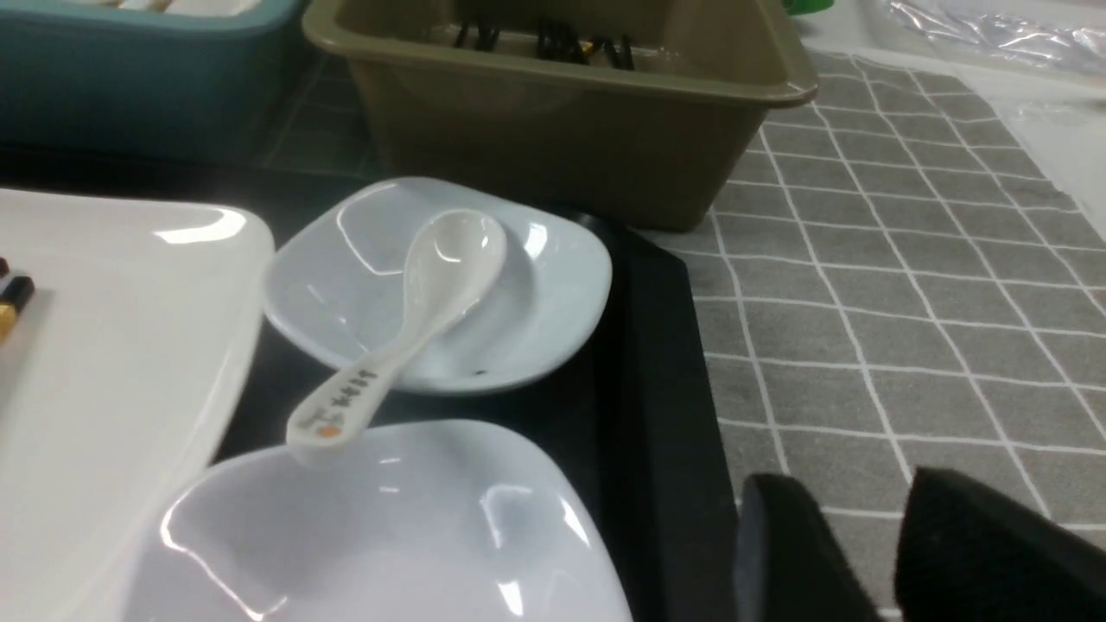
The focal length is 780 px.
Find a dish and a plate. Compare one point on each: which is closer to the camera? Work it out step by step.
Dish: at (435, 532), depth ≈ 24.8 cm
Plate: at (335, 270), depth ≈ 32.3 cm
Depths: 24.8 < 32.3
Answer: dish
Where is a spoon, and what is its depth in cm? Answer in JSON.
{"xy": [459, 247], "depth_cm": 34.2}
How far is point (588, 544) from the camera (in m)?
0.229
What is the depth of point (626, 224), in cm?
41.6
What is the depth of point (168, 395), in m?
0.277
